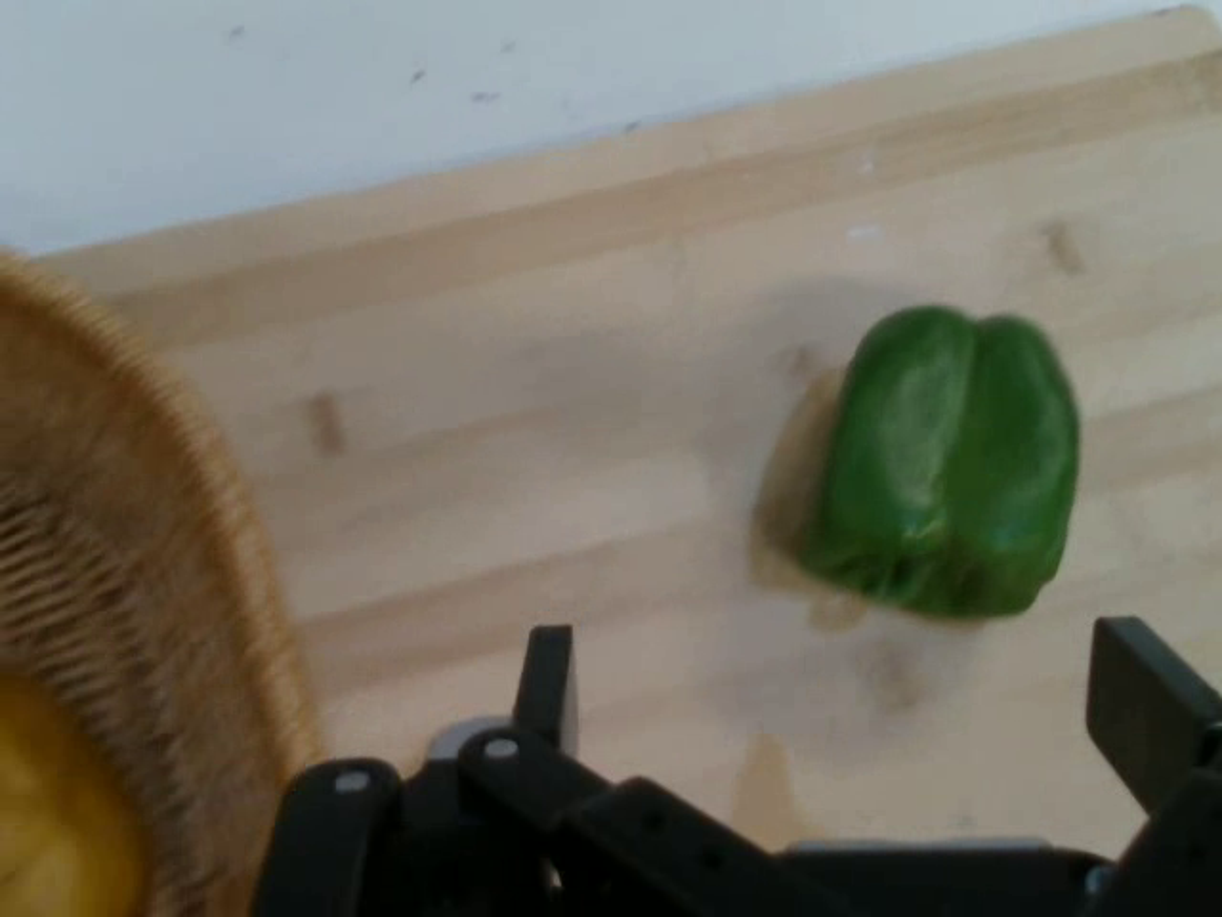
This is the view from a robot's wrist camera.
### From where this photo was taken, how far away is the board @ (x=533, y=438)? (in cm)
36.5 cm

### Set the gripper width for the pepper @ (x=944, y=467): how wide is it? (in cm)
6.4 cm

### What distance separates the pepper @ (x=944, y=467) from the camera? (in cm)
29.8 cm

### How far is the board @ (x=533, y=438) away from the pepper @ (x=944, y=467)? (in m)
0.129 m

